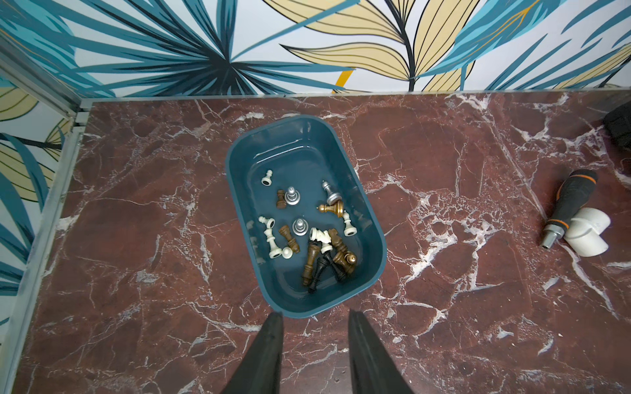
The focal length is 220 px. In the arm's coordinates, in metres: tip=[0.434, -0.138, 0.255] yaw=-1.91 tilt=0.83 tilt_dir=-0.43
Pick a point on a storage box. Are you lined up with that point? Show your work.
Storage box: at (370, 270)
Where the gripper would land, going straight down: (300, 295)
Gap right in the picture: about 0.090 m
Gap up in the picture: about 0.030 m
Picture right, in the arm's axes = (cos(yaw), sin(yaw)) = (cos(-1.91), sin(-1.91)) = (-0.333, -0.943)
Picture up, in the arm's axes = (-sin(yaw), cos(yaw)) = (0.943, -0.333)
Move = gap right * picture right + gap up * picture up = 0.090 * (-0.333, -0.943) + 0.030 * (0.943, -0.333) = (-0.002, -0.095) m
Target = tip + move = (0.434, -0.138) + (-0.002, -0.095) = (0.432, -0.233) m
Length of the move = sqrt((-0.002)^2 + (-0.095)^2) = 0.095 m
Lined up (within 0.02 m)? 0.095 >= 0.02, so no
